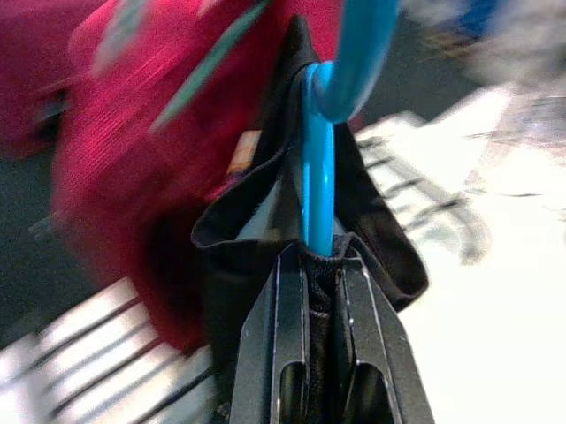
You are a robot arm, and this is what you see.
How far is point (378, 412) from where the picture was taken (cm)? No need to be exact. 6 centimetres
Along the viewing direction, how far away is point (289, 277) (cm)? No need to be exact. 8 centimetres
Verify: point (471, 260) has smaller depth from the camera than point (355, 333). No
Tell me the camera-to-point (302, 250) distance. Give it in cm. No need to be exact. 9 centimetres
